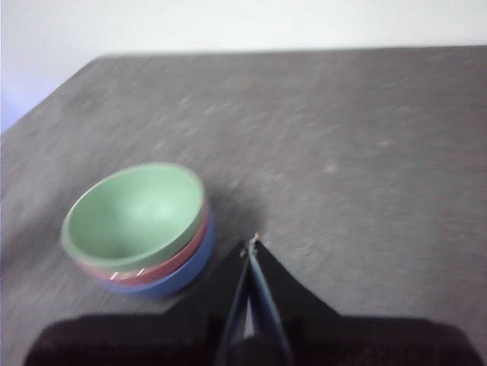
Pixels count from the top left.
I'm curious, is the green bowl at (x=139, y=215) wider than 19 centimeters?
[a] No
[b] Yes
[a]
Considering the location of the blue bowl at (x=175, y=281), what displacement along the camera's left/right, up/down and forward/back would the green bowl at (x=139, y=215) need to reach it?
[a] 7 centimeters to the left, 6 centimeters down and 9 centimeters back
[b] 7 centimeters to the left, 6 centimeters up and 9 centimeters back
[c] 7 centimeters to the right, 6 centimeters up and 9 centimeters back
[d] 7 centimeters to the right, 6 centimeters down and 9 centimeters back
[d]
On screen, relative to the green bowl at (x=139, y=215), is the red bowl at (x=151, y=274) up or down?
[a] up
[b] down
[b]
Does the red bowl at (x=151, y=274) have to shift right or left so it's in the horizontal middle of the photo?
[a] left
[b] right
[b]
